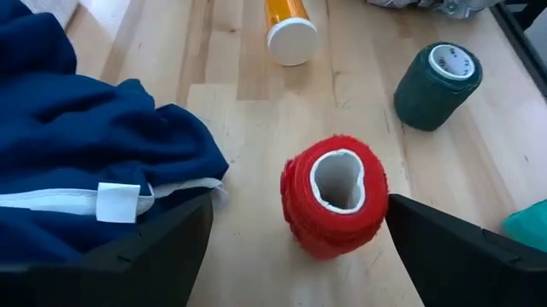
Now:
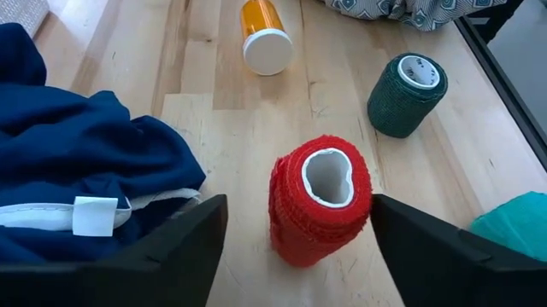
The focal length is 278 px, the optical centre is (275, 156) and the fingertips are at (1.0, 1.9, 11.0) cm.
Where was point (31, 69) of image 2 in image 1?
[63, 58]
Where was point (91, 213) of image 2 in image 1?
[114, 199]
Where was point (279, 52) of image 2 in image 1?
[304, 42]
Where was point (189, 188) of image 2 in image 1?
[211, 178]
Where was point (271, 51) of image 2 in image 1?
[296, 41]
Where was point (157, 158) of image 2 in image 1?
[181, 147]
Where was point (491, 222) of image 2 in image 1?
[527, 220]
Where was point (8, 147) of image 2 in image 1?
[41, 134]
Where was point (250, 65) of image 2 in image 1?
[275, 55]
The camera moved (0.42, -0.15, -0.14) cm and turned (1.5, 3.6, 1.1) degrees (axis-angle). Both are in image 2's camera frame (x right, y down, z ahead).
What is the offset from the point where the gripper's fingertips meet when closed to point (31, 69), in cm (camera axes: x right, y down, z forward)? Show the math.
Same point in image 1: (63, 58)
Lens distortion: small
With the camera's turn undone = (63, 58) rotated by (-1.5, -3.6, -1.1) degrees = (34, 66)
Disparity in x = 34 - 31 = 3 px, too small to triangulate
Depth ≈ 16.3 cm
Right of the camera ≈ -14.6 cm
Down from the camera ≈ -5.2 cm
Offset = (right, down, depth) - fingertips = (-14.6, -5.2, 16.3) - (1.0, 1.9, 11.0) = (-15.6, -7.1, 5.3) cm
Between the fingers? no
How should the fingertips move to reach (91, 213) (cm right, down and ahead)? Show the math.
Same point in image 1: (114, 199)
Lens distortion: small
With the camera's turn undone = (114, 199) rotated by (-1.5, -3.6, -1.1) degrees = (90, 212)
Disparity in x = 90 - 91 = -1 px, too small to triangulate
Depth ≈ 11.0 cm
Right of the camera = (x - centre x) · depth / focal length = (91 - 275) · 11.0 / 278 = -7.3 cm
Down from the camera = (y - centre y) · depth / focal length = (213 - 156) · 11.0 / 278 = 2.3 cm
Offset = (right, down, depth) - fingertips = (-7.3, 2.3, 11.0) - (1.0, 1.9, 11.0) = (-8.3, 0.4, 0.0) cm
Between the fingers? no
